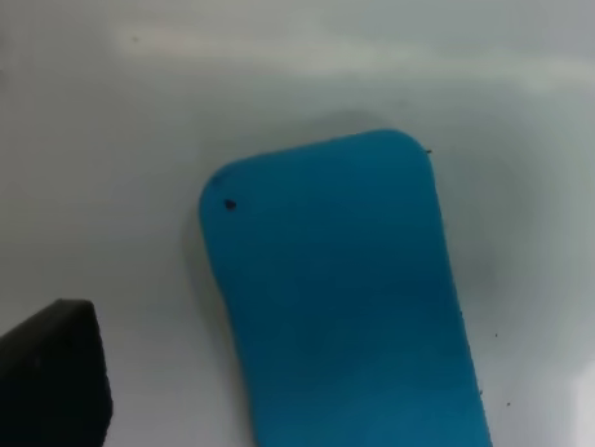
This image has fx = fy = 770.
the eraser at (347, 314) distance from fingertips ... 0.06 meters
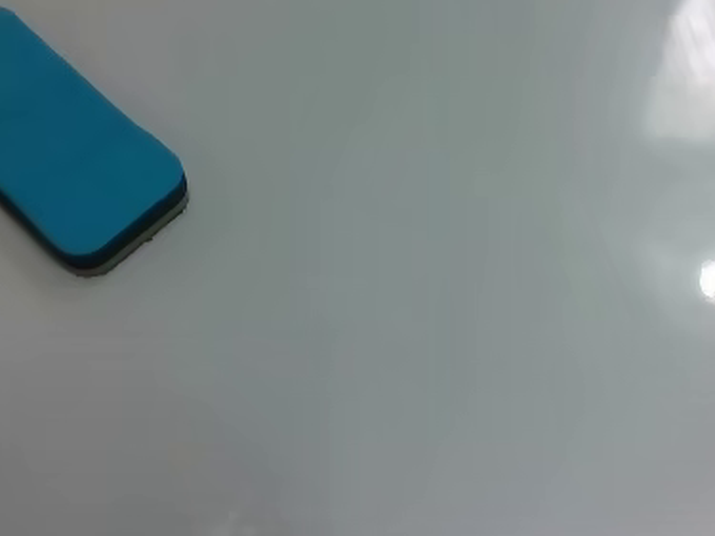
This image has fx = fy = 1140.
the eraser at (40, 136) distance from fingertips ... 0.31 meters
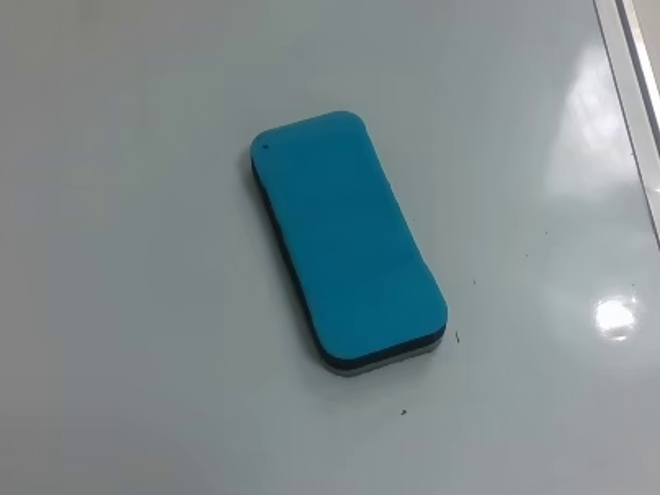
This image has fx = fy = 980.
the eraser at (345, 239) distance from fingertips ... 0.27 meters
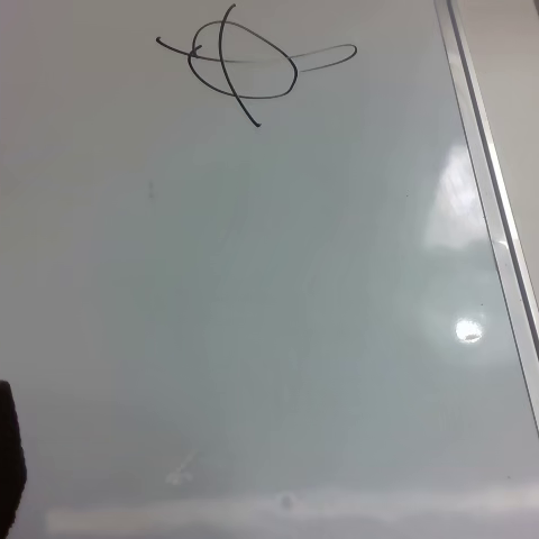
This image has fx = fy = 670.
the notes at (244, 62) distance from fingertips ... 0.43 meters
